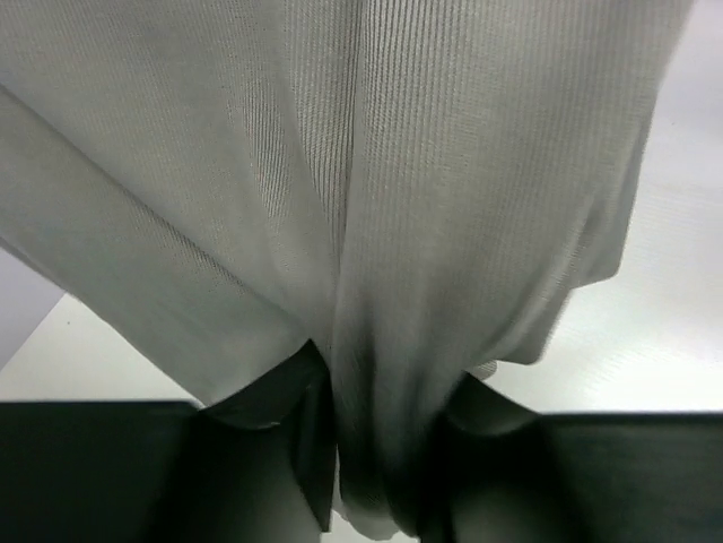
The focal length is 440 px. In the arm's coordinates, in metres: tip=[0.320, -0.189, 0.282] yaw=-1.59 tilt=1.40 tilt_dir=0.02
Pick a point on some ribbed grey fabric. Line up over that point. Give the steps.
Ribbed grey fabric: at (390, 181)
Going straight down, the gripper lands at: (370, 329)
Gap right in the picture ≈ 0.023 m
Gap up in the picture ≈ -0.004 m
Picture right, in the arm's axes = (cos(yaw), sin(yaw)) = (cos(-1.59), sin(-1.59)) = (-0.019, -1.000)
Picture up, in the arm's axes = (-sin(yaw), cos(yaw)) = (1.000, -0.019)
Move = gap right × picture right + gap up × picture up = 0.023 × (-0.019, -1.000) + (-0.004) × (1.000, -0.019) = (-0.004, -0.023) m
New position = tip + move = (0.320, -0.189) + (-0.004, -0.023) = (0.316, -0.212) m
Length of the move = √((-0.004)² + (-0.023)²) = 0.023 m
Lined up to begin with (within 0.02 m)? 0.023 ≥ 0.02, so no
